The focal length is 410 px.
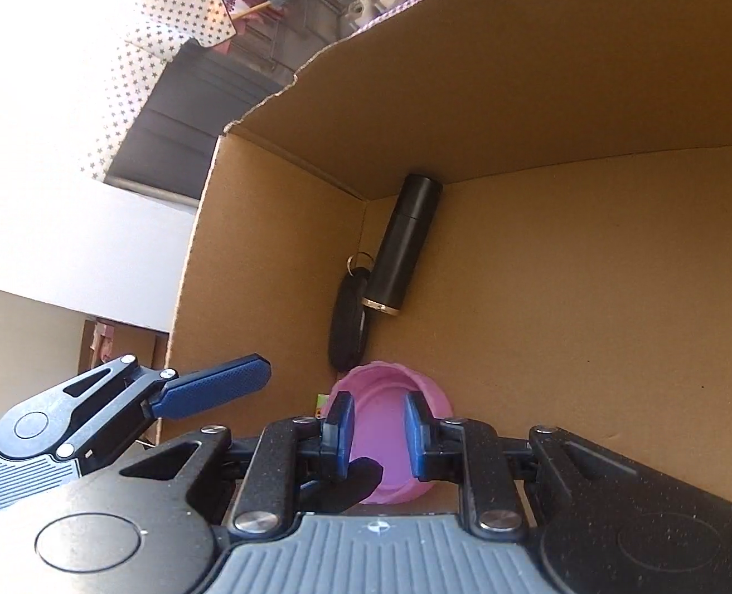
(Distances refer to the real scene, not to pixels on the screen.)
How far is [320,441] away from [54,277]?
86.6cm

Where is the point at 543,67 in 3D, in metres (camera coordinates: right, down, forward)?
(0.062, -0.082, 0.122)

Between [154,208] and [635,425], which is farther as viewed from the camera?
[154,208]

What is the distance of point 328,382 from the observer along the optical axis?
26.2cm

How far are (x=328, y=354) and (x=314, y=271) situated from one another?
5.2 centimetres

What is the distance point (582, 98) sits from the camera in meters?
0.131

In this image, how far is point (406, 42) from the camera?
128 mm

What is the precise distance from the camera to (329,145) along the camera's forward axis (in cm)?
21.1

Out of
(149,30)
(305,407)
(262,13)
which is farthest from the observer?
(262,13)

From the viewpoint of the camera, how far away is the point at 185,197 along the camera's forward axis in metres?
0.990

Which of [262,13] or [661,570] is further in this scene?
[262,13]

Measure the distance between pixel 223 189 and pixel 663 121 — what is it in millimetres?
212

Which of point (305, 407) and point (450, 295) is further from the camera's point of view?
point (305, 407)

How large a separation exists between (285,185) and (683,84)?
0.207m

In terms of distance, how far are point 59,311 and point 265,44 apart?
4.289 feet

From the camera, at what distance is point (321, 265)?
0.837 feet

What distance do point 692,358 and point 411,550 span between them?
137 mm

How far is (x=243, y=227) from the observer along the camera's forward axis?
0.217 meters

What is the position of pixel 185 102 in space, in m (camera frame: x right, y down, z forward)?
(-0.475, -0.509, 0.934)

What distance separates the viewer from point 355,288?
24.6cm

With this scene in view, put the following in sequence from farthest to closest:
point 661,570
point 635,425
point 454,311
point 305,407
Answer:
1. point 305,407
2. point 454,311
3. point 635,425
4. point 661,570

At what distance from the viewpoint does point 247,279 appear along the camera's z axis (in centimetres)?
22.0

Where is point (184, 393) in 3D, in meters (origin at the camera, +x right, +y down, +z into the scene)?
(-0.081, 0.043, 0.169)
